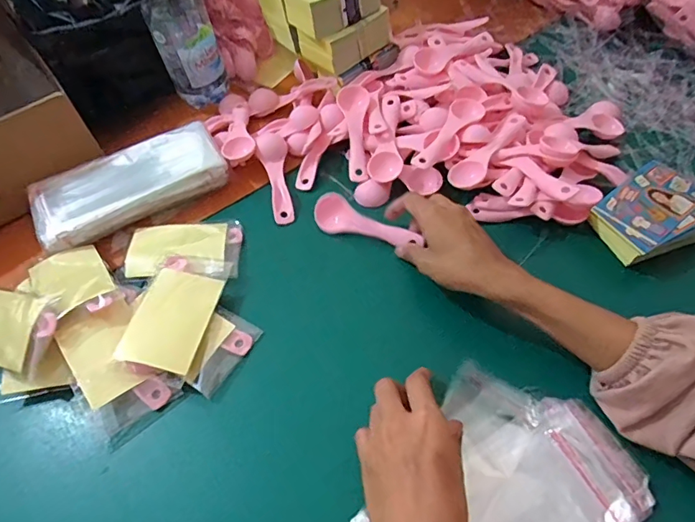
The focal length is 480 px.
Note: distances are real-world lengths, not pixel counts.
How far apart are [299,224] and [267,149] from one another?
0.101m

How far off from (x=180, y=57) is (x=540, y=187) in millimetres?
408

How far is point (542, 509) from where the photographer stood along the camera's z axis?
0.319 metres

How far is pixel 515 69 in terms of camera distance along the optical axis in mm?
587

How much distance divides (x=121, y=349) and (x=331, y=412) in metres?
0.178

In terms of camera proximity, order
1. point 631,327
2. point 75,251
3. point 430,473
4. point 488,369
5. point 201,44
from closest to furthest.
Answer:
point 430,473, point 631,327, point 488,369, point 75,251, point 201,44

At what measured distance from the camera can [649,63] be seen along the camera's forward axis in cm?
56.9

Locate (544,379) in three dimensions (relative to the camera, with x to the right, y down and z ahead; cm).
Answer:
(15.4, 9.2, 37.2)

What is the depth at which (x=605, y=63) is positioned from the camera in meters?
0.594

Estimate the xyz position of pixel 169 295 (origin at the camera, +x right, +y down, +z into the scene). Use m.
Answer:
(-0.155, 0.030, 0.417)

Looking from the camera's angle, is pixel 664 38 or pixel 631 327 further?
pixel 664 38

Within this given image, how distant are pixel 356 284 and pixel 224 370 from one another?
0.453 ft

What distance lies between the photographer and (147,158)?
49.9 cm

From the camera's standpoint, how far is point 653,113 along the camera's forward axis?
53.5cm

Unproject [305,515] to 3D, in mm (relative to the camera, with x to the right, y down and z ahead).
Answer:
(-32, 195, 367)

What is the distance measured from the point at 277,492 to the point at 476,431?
0.161 m

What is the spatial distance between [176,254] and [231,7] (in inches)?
13.91

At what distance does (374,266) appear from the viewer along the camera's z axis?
449 mm

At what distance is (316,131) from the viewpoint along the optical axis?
20.82 inches

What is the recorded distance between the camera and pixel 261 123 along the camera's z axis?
1.881 ft

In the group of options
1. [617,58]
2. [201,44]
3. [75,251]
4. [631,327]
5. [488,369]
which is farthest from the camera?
[617,58]

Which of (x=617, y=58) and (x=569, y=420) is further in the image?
(x=617, y=58)
